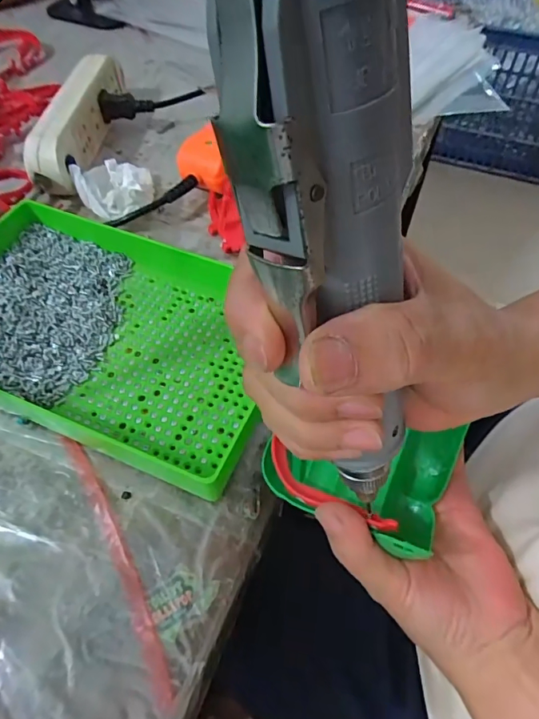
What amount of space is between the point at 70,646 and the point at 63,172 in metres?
0.349

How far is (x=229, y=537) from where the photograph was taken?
0.267 metres

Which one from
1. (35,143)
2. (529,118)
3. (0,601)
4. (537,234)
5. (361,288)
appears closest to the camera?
(361,288)

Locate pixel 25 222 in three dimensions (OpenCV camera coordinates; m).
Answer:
(-0.192, -0.108, 0.373)

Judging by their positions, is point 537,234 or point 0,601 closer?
point 0,601

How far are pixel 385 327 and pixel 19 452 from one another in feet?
0.851

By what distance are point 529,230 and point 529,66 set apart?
490 millimetres

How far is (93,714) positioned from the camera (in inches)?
8.60

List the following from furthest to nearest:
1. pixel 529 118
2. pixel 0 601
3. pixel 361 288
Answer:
pixel 529 118 → pixel 0 601 → pixel 361 288

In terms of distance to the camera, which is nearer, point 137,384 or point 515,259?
point 137,384

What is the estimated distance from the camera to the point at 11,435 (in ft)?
0.969

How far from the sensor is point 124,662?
0.230m

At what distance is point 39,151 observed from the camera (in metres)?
0.391

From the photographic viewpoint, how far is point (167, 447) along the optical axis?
27.7 centimetres

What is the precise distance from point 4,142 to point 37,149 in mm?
109

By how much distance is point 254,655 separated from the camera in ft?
1.039

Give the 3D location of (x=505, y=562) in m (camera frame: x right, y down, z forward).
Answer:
(0.123, 0.106, 0.247)

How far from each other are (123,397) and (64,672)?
144mm

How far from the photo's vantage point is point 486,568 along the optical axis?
0.800ft

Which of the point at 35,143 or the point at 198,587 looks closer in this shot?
the point at 198,587

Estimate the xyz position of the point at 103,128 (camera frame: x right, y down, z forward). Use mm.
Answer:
(-167, -232, 474)

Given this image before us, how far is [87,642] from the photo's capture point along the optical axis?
0.765 ft

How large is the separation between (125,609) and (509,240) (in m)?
1.698
